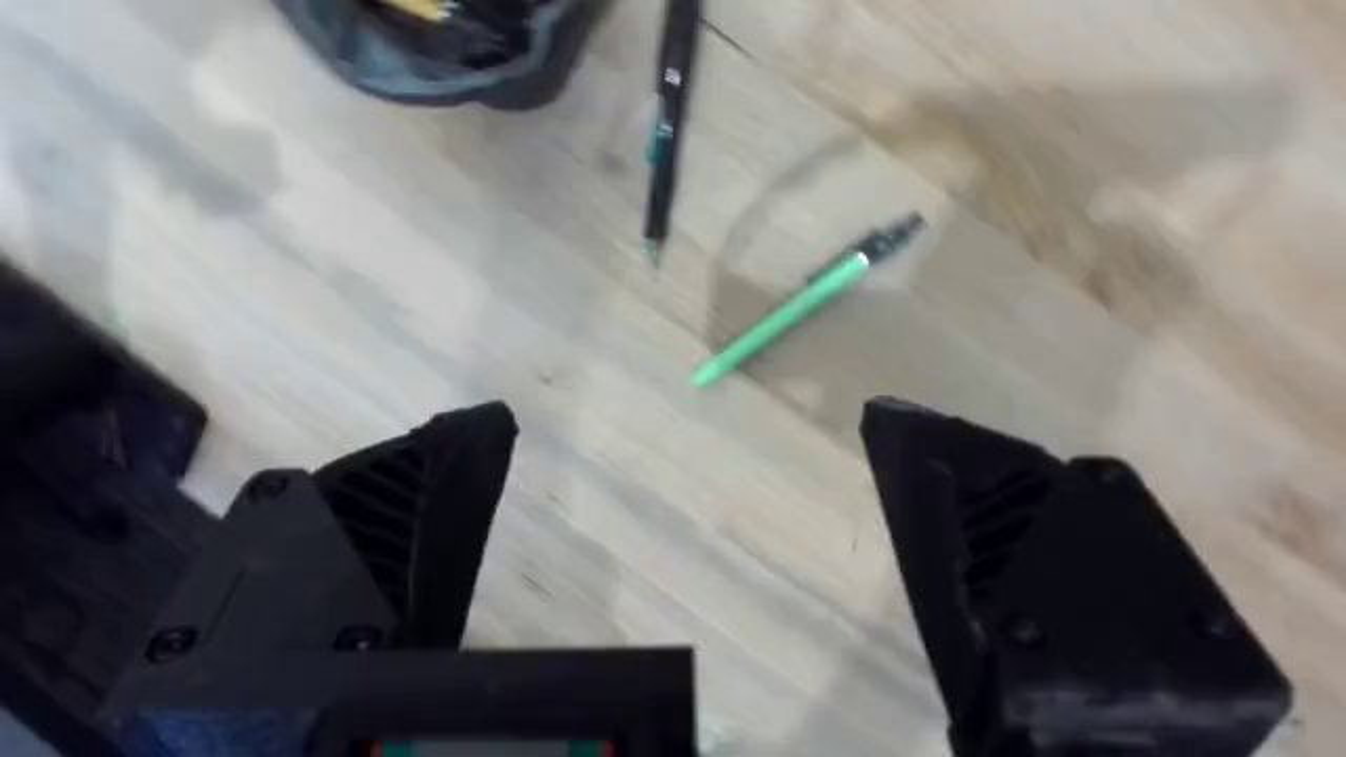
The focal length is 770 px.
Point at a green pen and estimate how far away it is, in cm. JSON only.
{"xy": [880, 244], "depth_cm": 37.9}
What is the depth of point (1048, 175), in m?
0.36
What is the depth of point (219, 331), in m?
0.49
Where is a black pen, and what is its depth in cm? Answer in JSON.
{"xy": [665, 169], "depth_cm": 39.4}
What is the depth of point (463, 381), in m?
0.46
